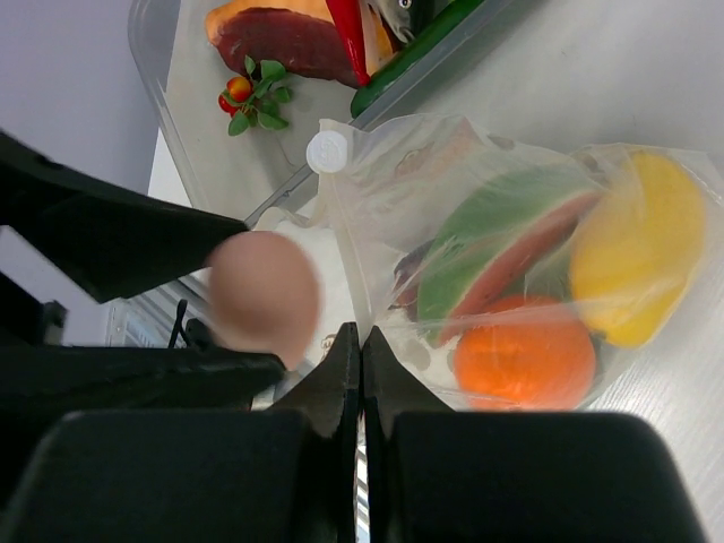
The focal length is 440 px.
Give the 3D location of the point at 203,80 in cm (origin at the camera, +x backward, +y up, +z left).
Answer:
(-53.8, 23.9, 20.0)

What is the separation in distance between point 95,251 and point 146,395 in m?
0.075

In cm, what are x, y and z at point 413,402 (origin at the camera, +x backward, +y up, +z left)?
(-8.3, -2.3, -0.9)

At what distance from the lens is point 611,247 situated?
0.823ft

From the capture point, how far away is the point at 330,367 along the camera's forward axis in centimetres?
10.4

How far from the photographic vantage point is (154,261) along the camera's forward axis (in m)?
0.184

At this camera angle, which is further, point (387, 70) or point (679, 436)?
point (387, 70)

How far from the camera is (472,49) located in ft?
1.155

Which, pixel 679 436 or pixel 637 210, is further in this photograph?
pixel 679 436

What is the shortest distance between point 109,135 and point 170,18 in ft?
0.616

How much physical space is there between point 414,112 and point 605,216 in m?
0.200

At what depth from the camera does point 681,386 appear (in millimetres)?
302

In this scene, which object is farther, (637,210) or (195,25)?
(195,25)

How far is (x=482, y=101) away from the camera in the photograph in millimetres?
363

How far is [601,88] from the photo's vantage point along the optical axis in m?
0.314

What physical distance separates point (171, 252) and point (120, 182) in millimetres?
570

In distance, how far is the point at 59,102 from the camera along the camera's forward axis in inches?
21.80

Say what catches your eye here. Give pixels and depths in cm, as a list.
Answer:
- meat slice [289, 27]: 43.5 cm
